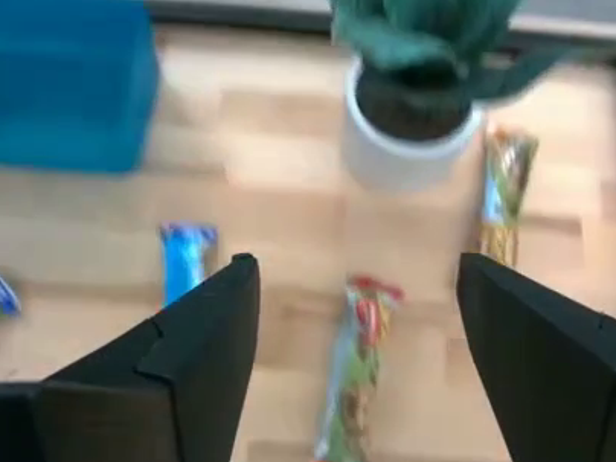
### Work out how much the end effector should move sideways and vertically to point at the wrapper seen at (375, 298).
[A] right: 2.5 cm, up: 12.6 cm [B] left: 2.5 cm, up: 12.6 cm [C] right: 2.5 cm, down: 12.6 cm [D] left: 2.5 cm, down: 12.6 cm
C

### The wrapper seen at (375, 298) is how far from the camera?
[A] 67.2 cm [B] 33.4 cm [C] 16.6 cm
B

